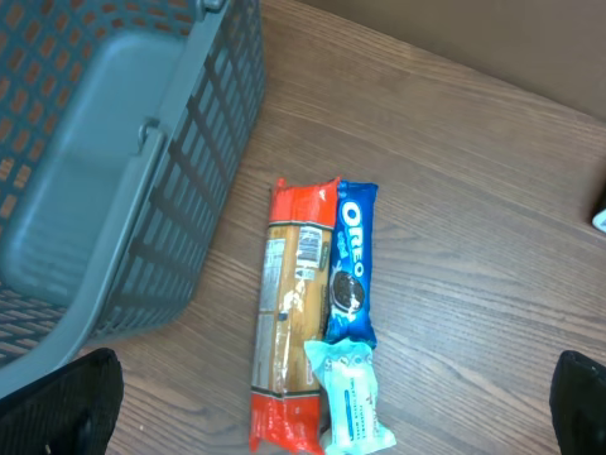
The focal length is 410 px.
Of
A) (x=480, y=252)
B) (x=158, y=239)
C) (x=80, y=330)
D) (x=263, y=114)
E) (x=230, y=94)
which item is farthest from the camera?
(x=263, y=114)

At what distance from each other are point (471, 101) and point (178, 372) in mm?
502

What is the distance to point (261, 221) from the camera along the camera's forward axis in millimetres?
515

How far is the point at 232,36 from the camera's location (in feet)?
1.073

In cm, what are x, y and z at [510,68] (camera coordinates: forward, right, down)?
(52.4, 27.5, -21.0)

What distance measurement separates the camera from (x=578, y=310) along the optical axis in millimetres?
461

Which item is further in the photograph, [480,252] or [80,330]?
[480,252]

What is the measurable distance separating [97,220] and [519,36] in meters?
0.560

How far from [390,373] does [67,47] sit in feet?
1.794

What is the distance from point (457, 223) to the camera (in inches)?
19.62

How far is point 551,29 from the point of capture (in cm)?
45.1

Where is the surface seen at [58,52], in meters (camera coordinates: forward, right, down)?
(0.505, -0.290, -0.208)

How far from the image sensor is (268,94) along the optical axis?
22.11 inches

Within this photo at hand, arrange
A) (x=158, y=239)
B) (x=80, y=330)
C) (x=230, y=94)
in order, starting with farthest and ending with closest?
(x=230, y=94) → (x=158, y=239) → (x=80, y=330)

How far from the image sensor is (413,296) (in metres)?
0.479

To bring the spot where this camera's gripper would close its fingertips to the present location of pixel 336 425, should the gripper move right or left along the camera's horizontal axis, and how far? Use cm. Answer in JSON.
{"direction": "right", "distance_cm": 2.8}

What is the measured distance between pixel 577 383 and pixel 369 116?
502 millimetres

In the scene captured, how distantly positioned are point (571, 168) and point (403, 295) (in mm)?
278

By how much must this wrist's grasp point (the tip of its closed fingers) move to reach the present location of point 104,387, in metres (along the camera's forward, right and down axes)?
(-0.009, -0.046, -0.001)

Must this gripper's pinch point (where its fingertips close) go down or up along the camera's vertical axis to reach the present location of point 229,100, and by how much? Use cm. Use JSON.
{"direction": "up", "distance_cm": 14.8}

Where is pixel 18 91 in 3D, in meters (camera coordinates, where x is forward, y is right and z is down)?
(0.466, -0.310, -0.148)

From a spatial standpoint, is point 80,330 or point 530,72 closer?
point 80,330

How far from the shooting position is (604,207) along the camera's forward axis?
1.513 ft

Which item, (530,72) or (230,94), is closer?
(230,94)

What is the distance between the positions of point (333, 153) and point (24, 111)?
0.359 metres

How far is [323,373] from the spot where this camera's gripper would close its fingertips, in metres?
0.346

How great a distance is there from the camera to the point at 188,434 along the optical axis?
0.457 m
